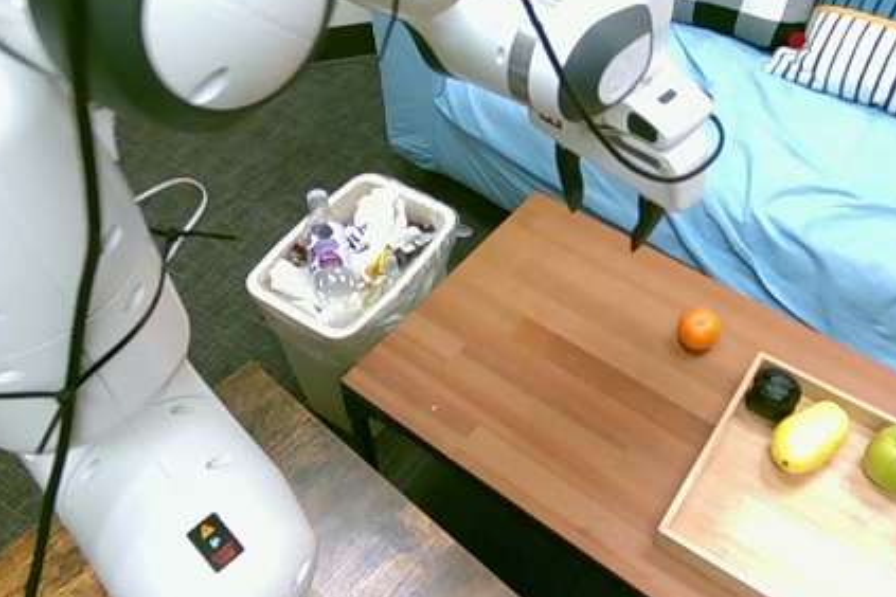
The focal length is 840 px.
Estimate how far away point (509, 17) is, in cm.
64.4
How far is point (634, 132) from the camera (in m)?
0.751
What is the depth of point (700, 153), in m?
0.749
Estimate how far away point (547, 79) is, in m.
0.633
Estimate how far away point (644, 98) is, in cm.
72.8
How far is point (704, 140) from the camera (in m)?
0.748
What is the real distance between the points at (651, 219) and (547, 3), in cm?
29.0
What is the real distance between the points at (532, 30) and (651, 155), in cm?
20.0
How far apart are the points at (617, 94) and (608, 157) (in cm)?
16.3
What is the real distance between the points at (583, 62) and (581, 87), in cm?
2.0
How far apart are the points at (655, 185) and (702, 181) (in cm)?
4.2
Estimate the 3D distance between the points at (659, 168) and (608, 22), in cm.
18.6
